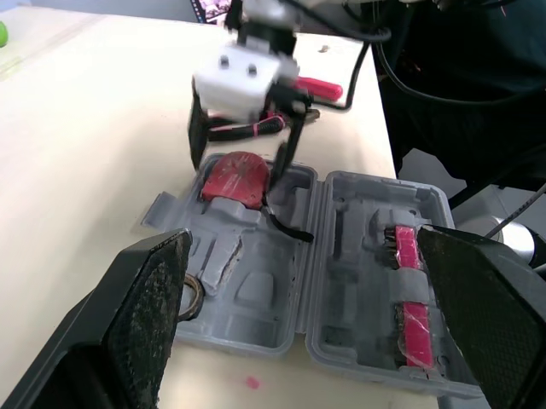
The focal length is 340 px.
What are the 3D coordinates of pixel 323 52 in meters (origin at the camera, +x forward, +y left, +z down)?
(0.605, -0.090, -0.274)

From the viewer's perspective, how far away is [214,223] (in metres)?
0.285

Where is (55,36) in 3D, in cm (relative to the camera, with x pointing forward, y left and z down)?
(62.0, 40.6, -31.3)

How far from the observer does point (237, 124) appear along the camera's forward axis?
41.9 cm

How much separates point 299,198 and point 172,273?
0.232 m

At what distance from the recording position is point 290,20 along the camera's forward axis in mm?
235

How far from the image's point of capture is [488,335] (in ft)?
0.228

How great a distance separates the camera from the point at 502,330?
0.065m

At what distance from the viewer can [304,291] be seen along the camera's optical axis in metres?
0.238

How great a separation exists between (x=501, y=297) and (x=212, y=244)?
22.3 cm

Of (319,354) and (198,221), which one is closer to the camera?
(319,354)

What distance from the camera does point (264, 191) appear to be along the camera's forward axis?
0.317 metres

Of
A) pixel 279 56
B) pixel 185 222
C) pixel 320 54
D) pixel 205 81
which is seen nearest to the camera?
pixel 205 81

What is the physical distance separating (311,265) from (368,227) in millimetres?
71

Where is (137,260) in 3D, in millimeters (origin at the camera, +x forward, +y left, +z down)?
(71, 28, 12)

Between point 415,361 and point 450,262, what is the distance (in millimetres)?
154

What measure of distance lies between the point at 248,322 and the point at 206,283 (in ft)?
0.139

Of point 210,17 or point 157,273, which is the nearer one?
point 157,273

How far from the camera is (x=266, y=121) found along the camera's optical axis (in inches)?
16.76

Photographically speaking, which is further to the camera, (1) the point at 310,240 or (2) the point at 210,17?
(2) the point at 210,17

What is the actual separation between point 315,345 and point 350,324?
0.123ft

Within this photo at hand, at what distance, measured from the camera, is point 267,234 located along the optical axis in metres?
0.281

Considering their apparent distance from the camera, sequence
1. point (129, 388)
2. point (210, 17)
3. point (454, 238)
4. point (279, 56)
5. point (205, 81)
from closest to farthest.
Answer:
1. point (129, 388)
2. point (454, 238)
3. point (205, 81)
4. point (279, 56)
5. point (210, 17)
